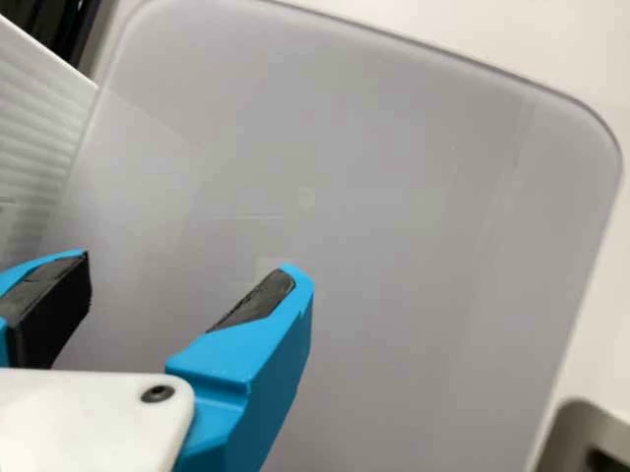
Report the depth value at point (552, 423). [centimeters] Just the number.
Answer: 26.1
